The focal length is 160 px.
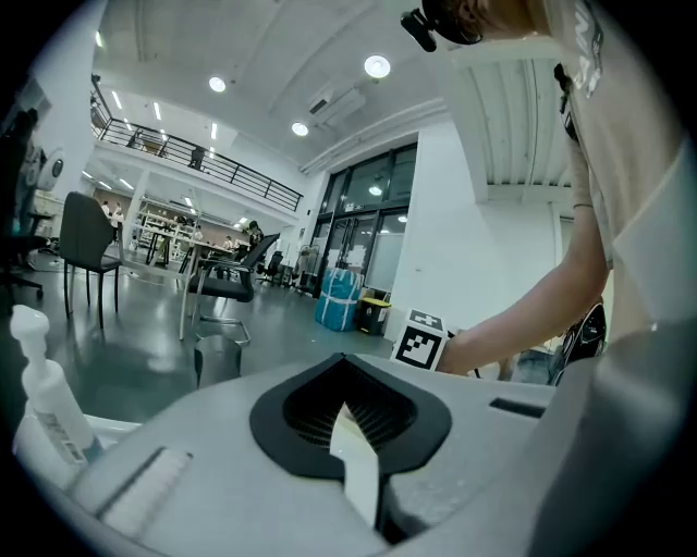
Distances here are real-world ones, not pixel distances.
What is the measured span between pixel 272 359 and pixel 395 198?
13.090 ft

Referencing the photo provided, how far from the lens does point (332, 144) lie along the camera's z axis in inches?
195.47

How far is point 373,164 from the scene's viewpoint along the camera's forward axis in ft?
14.47

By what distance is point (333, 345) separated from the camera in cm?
181.6

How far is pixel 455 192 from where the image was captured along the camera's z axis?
2301 mm

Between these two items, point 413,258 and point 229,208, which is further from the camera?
point 229,208

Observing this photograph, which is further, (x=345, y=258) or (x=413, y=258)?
(x=345, y=258)

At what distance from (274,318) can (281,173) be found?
583.2cm

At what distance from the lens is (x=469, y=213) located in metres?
2.12

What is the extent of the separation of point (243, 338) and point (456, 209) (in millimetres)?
3337

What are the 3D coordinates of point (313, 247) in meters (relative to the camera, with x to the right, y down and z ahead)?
(-1.044, -0.885, 5.215)

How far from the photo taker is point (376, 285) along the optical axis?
3569 mm

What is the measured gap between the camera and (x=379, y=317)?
254.9cm

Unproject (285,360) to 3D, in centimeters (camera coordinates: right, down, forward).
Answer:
(-49.2, 71.2, 123.0)

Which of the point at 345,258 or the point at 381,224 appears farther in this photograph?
the point at 345,258

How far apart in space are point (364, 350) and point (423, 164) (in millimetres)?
3556

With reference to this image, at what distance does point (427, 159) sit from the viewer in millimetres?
2743
